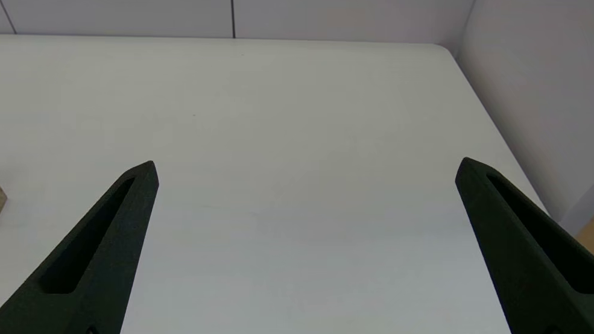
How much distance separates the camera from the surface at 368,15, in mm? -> 640mm
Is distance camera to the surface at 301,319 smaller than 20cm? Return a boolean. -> False
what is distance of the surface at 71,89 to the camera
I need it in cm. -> 52.6cm
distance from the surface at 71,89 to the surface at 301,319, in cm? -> 45.4cm
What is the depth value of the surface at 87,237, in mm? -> 88mm
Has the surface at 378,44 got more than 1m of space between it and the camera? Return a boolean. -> False
